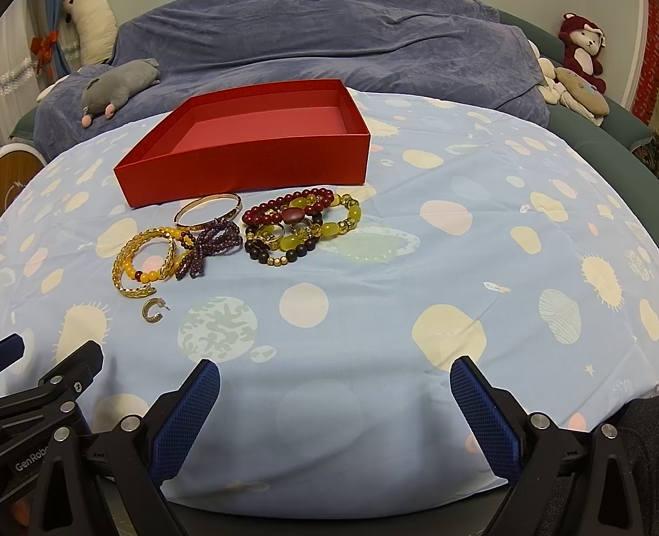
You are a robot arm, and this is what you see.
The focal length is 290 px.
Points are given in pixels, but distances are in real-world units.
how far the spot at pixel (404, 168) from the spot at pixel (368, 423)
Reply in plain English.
I'd say 24.6 cm.

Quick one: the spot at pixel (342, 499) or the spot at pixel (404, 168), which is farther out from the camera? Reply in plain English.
The spot at pixel (404, 168) is deeper.

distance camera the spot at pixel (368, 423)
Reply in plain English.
The depth is 12.5 cm.

